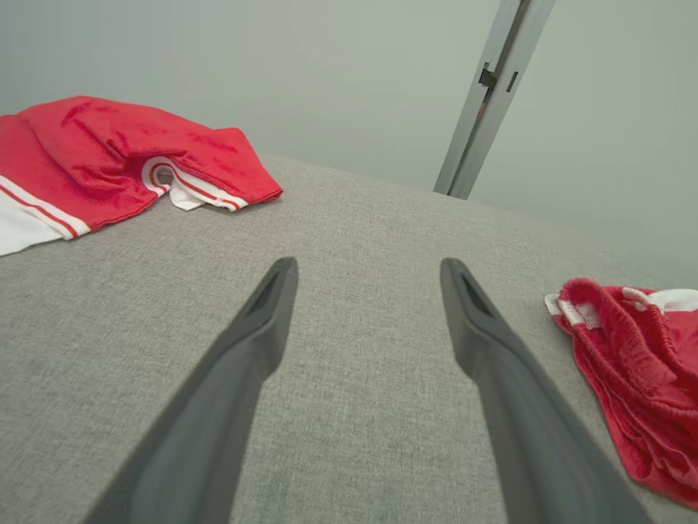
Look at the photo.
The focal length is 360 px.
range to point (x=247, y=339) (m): 0.075
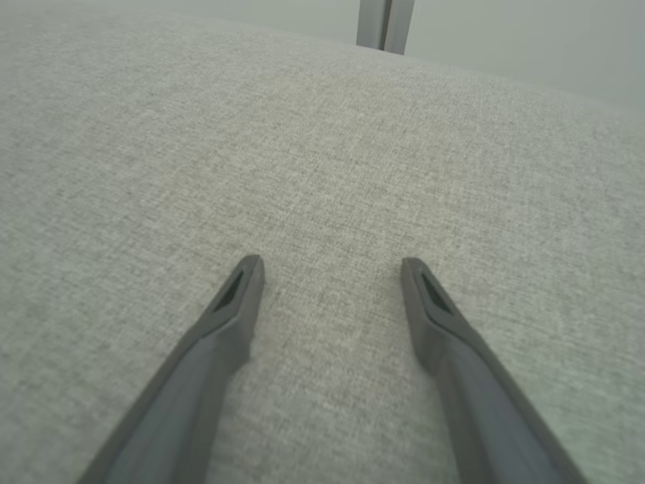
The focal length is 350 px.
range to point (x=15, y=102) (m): 0.160
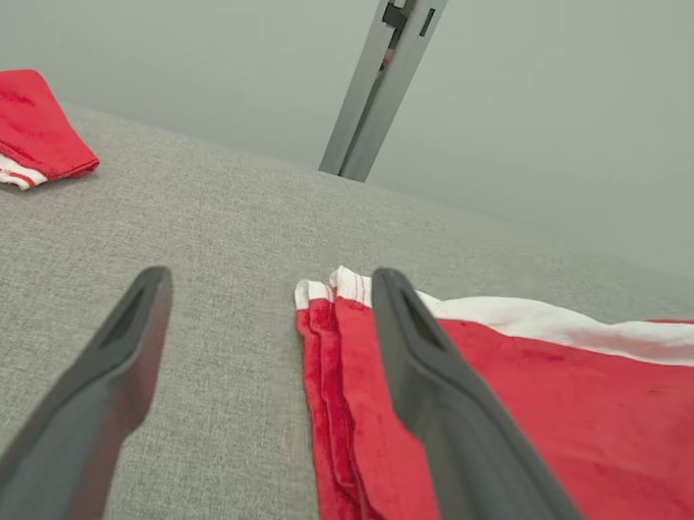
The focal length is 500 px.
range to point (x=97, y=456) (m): 0.063
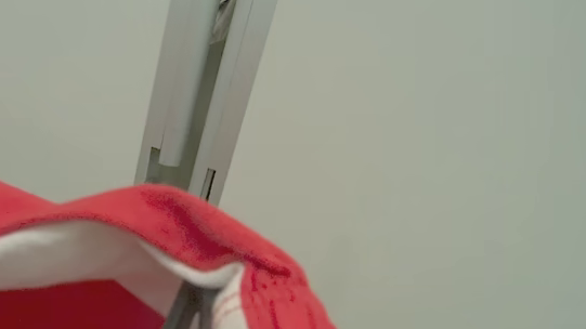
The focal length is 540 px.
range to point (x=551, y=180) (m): 0.424
